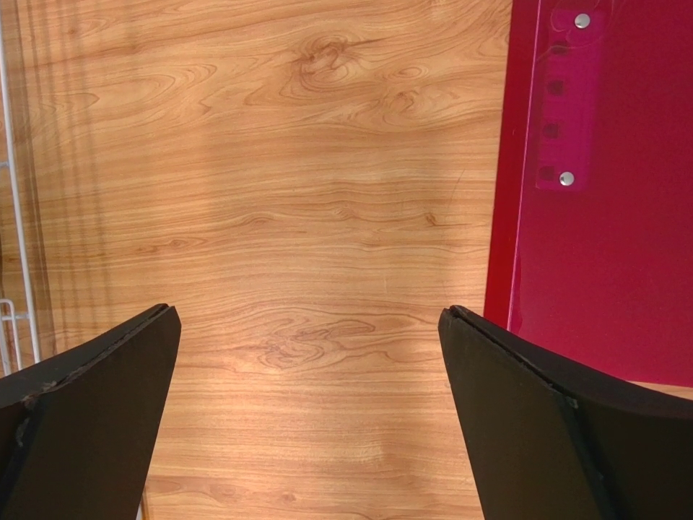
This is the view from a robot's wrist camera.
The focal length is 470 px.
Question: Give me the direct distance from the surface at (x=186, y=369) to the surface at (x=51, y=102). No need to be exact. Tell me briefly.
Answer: The distance from the surface at (x=186, y=369) to the surface at (x=51, y=102) is 22cm.

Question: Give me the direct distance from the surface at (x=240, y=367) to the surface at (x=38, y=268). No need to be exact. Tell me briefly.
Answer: The distance from the surface at (x=240, y=367) to the surface at (x=38, y=268) is 18cm.

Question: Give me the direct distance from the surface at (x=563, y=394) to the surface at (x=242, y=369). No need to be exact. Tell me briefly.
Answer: The distance from the surface at (x=563, y=394) to the surface at (x=242, y=369) is 27cm.

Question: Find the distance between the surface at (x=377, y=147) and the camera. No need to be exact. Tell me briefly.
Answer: The surface at (x=377, y=147) lies at roughly 30cm from the camera.

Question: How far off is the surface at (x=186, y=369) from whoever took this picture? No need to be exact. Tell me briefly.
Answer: From the viewpoint of this photo, the surface at (x=186, y=369) is 32cm away.

